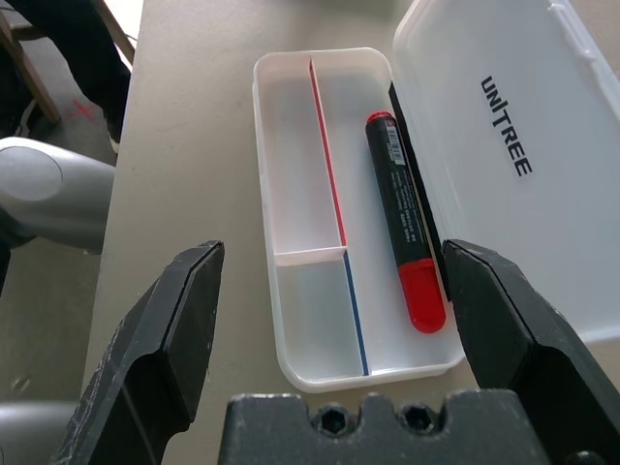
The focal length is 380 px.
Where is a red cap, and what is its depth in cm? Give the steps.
Pixel: (418, 276)
Opposite edges: (414, 262), (432, 332)
Apparent size = sqrt((432 - 414)^2 + (332 - 262)^2) = 72 px
Actual size: about 3.4 cm
Depth = focal length * actual size / apparent size = 380 * 3.4 / 72 = 17.9 cm
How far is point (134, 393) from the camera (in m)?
0.07
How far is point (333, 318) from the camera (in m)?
0.19
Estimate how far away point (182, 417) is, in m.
0.09
